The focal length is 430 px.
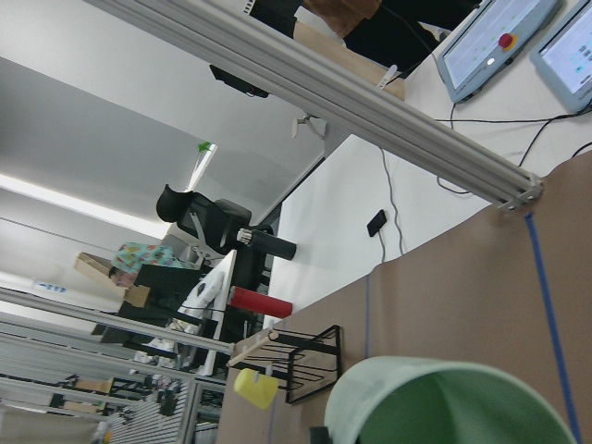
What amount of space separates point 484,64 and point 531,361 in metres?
0.701

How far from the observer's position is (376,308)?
90.8 centimetres

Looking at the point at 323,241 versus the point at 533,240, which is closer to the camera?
the point at 533,240

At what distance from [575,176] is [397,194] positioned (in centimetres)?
58.6

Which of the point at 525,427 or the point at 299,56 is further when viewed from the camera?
the point at 299,56

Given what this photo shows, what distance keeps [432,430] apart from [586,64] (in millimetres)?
789

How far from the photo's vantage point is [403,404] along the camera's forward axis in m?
0.215

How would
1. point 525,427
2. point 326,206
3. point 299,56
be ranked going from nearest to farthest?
point 525,427, point 299,56, point 326,206

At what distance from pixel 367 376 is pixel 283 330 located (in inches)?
44.45

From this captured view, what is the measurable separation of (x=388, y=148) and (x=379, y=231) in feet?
2.071

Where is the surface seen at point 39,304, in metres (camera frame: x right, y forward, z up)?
(-0.809, 1.341, -0.266)

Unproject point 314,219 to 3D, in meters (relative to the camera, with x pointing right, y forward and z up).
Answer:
(0.067, 1.612, 0.003)

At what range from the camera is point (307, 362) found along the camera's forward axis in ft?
3.544

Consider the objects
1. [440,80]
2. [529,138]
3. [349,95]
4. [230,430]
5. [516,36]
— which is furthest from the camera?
[230,430]

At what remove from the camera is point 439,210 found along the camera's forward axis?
3.287 ft

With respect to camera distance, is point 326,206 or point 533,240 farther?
point 326,206

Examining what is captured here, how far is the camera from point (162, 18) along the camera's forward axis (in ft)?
1.489

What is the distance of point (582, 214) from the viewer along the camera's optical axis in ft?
1.897

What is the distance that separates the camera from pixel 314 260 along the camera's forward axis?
4.879 ft

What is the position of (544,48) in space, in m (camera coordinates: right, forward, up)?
(0.490, 0.839, 0.340)

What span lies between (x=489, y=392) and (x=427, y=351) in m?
0.615

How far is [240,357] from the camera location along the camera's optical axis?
40.00 inches

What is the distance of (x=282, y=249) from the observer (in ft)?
5.423
